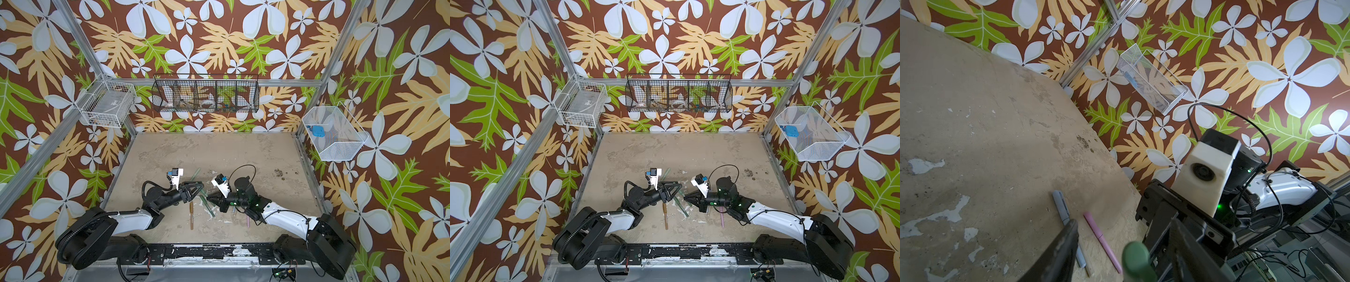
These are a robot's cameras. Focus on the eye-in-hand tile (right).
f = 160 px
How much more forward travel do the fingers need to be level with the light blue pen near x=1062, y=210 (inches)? 6.0 inches
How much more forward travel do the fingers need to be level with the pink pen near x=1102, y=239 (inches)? 6.1 inches
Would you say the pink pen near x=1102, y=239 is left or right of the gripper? Left
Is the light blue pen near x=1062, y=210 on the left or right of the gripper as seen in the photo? Left
